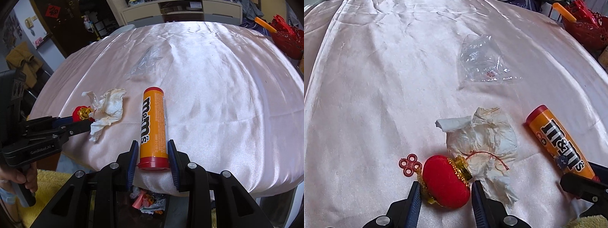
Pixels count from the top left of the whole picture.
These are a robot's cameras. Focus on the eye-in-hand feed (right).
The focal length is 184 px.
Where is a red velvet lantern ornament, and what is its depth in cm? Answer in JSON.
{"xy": [444, 183], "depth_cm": 10.1}
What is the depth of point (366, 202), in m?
0.114
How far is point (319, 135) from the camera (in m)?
0.127
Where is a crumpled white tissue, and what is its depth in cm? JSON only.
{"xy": [485, 139], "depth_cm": 12.8}
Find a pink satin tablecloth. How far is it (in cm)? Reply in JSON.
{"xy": [357, 97], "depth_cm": 15.4}
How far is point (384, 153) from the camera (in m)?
0.135
